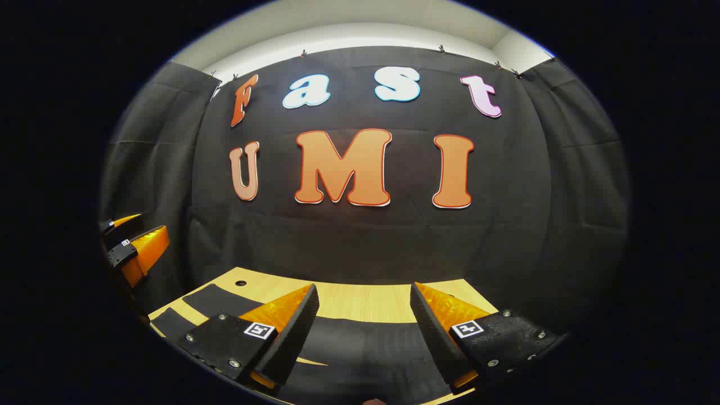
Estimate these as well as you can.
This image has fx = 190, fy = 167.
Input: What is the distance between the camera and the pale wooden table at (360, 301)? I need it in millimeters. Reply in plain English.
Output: The depth of the pale wooden table at (360, 301) is 590 mm.
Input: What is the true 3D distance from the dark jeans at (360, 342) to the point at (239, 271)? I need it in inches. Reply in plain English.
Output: The Euclidean distance from the dark jeans at (360, 342) to the point at (239, 271) measures 29.4 in.
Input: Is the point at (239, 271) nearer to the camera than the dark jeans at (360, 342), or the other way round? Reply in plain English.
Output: In this photo, of the dark jeans at (360, 342) and the point at (239, 271), the one closer to the camera is the dark jeans at (360, 342).
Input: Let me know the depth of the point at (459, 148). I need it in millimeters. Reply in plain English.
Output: The camera is separated from the point at (459, 148) by 633 mm.
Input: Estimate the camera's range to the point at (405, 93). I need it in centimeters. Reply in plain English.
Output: Relative to the camera, the point at (405, 93) sits at a depth of 59.2 cm.
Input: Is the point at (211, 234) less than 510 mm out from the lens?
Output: no
